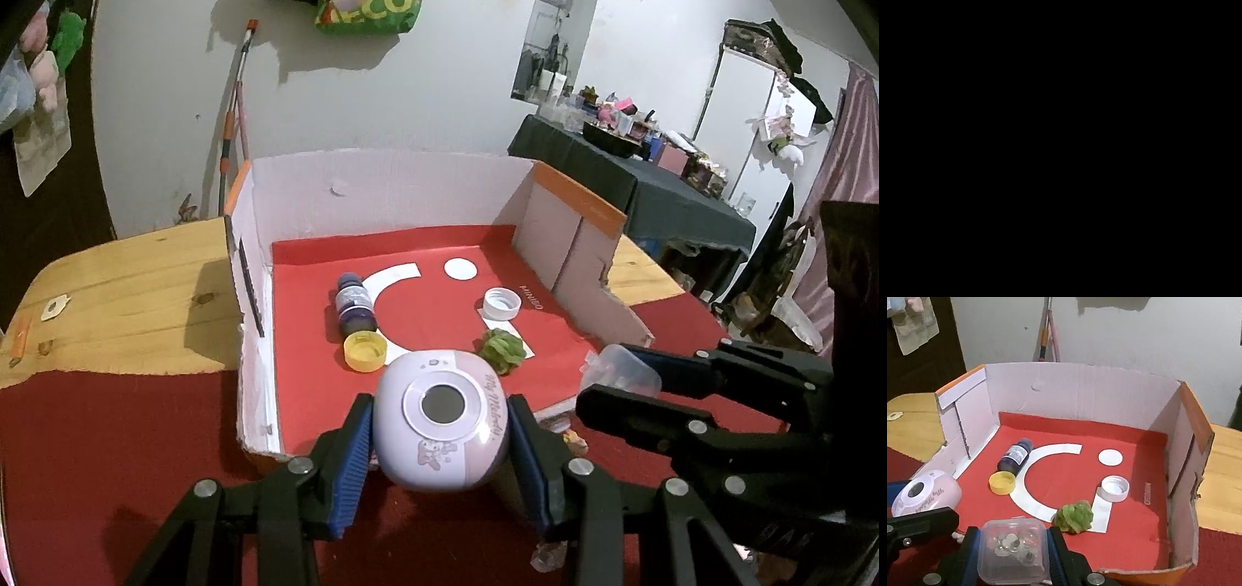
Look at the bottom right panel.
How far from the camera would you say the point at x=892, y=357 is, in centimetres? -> 97.4
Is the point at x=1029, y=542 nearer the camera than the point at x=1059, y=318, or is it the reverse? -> point at x=1029, y=542
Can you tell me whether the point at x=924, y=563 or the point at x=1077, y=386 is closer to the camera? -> point at x=924, y=563
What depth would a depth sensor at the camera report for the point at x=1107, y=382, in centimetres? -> 30.1
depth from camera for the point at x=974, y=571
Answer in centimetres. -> 8.3
